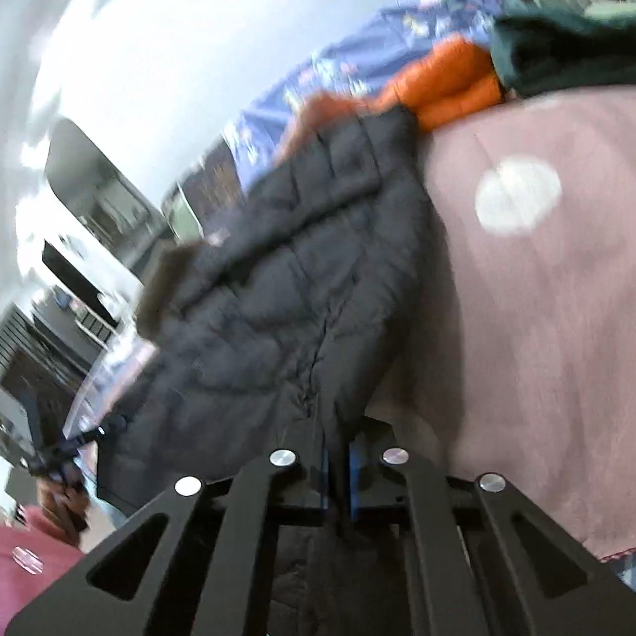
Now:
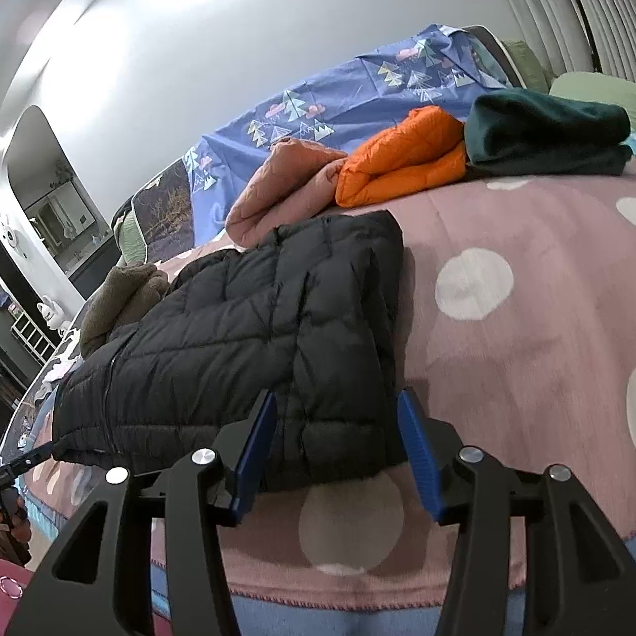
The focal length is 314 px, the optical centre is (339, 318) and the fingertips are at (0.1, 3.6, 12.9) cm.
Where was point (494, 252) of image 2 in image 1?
[535, 157]
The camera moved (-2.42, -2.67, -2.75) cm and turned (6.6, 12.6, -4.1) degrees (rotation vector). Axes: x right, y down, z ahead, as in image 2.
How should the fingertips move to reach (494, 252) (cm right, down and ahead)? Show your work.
In image 1: (535, 157)
Lens distortion: too large to triangulate
Depth ~ 23.4 cm
Right of the camera ~ 12.9 cm
Down from the camera ~ -5.5 cm
From the fingertips = (right, down, depth) - fingertips = (12.9, -5.5, 23.4) - (0.1, 3.6, 12.9) = (12.8, -9.1, 10.5) cm
Between the fingers? no
